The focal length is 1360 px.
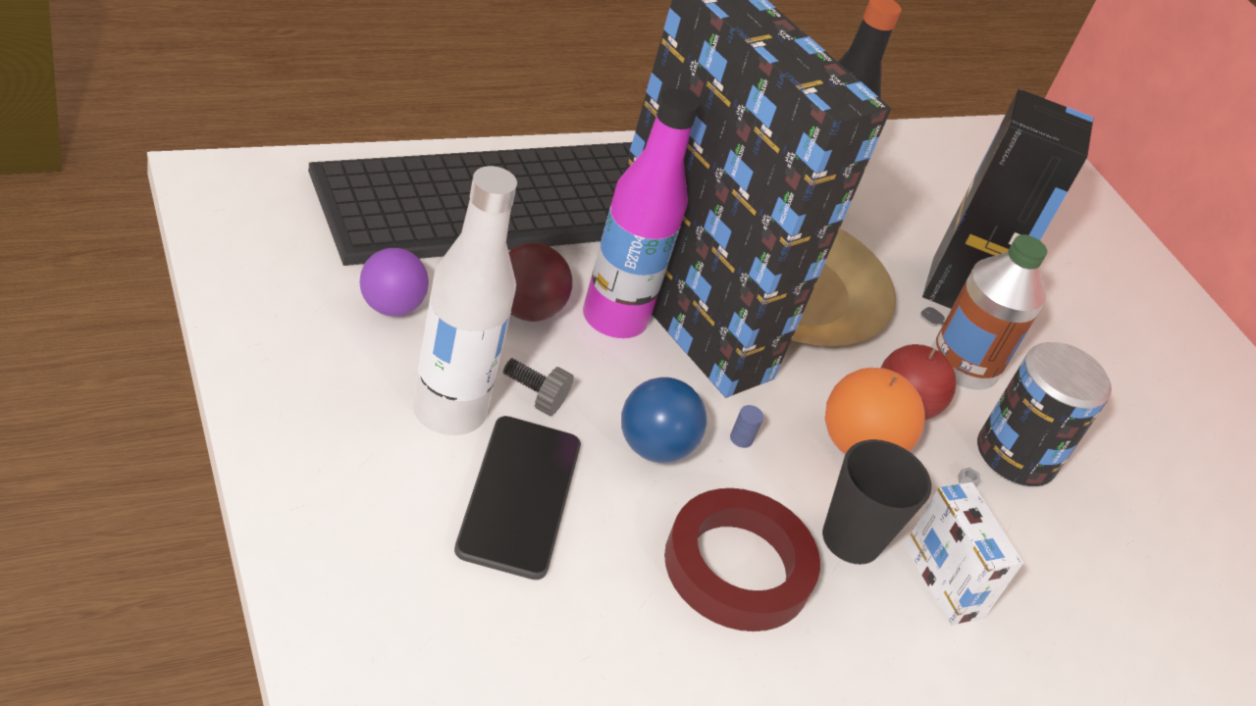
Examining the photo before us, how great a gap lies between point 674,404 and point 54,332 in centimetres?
144.7

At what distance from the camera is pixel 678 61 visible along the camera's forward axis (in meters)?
1.085

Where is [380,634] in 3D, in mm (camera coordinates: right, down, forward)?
(-168, 192, 924)

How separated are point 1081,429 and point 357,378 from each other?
1.939 feet

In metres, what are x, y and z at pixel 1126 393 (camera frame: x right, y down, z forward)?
(0.472, 0.039, 1.289)

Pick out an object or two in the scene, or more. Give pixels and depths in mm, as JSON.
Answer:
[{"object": "can", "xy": [1043, 414], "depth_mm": 1108}, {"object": "bottle", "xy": [468, 313], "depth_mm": 972}]

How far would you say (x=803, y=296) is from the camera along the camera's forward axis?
1116 mm

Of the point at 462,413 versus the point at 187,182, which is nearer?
the point at 462,413

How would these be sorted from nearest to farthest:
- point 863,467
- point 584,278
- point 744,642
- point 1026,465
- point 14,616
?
point 744,642, point 863,467, point 1026,465, point 584,278, point 14,616

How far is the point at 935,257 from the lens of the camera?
4.429 feet

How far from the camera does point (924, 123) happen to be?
61.12 inches

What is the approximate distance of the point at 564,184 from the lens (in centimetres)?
129.3

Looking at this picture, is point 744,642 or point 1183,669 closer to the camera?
point 744,642

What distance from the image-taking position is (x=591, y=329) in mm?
1184

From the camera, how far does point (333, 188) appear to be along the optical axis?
1.214m

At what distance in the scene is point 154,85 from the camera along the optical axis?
2.638m

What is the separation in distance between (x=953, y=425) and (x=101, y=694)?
1.164 meters

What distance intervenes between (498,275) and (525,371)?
0.147 meters
